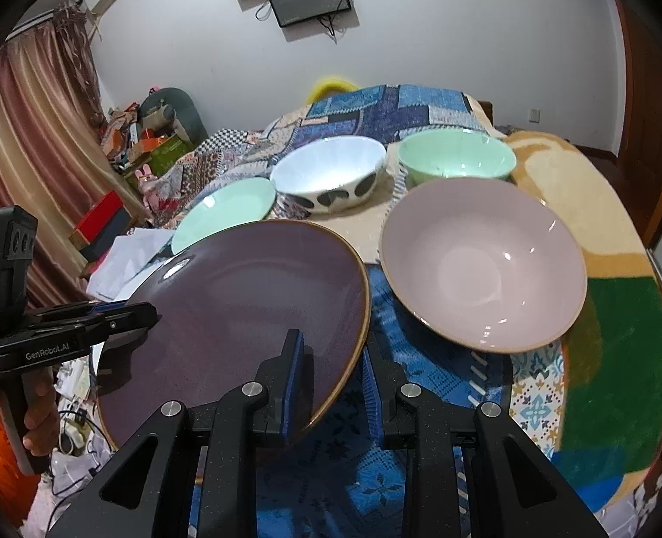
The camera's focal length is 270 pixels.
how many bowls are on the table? three bowls
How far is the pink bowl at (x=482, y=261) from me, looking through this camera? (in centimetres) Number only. 20.5
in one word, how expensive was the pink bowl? unknown
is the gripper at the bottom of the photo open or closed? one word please open
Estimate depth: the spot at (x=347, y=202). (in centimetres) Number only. 28.4
